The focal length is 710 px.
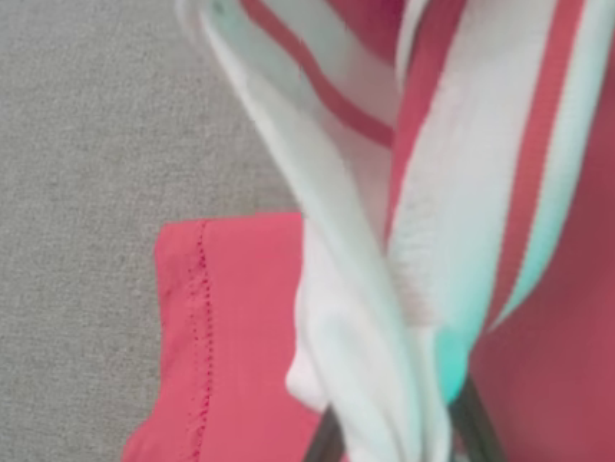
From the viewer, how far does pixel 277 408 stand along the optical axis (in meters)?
0.18

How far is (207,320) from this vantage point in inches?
8.08

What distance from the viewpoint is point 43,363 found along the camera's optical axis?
26.3 centimetres

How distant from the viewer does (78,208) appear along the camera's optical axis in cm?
27.8

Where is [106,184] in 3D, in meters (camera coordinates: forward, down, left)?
(0.274, -0.016, 0.072)

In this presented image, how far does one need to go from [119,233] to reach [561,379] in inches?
6.85

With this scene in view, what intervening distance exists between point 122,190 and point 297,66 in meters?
0.18

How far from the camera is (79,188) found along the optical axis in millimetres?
282

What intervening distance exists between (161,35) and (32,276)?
10.3 centimetres

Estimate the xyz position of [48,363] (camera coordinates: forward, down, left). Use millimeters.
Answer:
(261, 48, 92)

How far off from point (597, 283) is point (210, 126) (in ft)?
0.51

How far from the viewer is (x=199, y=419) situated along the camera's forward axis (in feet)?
0.63

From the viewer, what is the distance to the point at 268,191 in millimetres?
230

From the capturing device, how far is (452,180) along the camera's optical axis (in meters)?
0.10

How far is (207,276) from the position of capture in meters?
0.21

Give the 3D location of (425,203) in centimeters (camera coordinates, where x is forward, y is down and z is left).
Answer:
(9.9, -0.4, -1.6)
